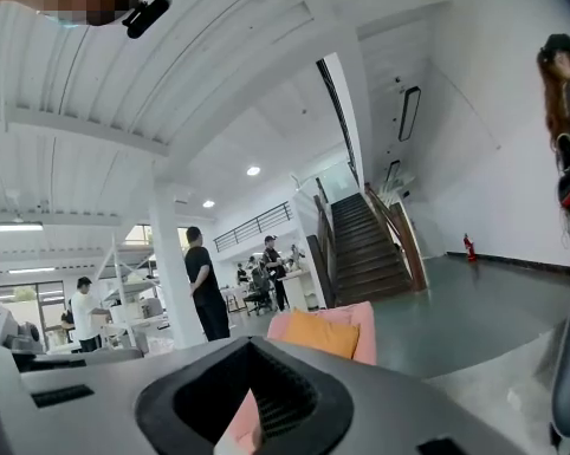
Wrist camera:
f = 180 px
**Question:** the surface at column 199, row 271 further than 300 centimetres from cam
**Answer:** no

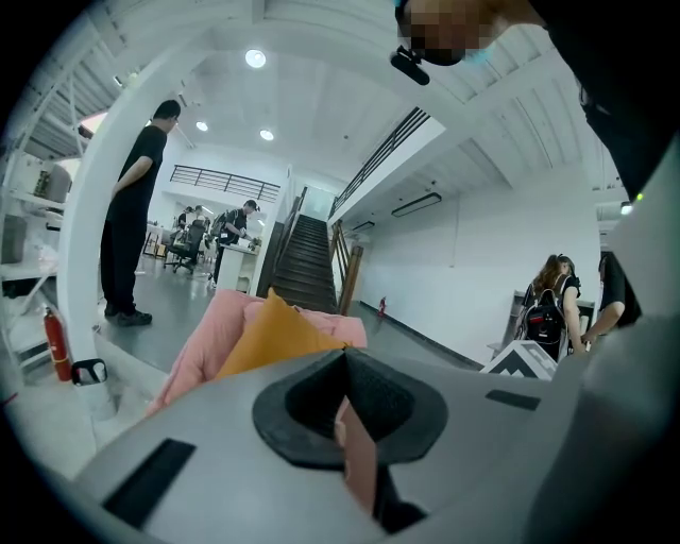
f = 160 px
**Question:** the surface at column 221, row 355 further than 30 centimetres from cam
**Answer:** yes

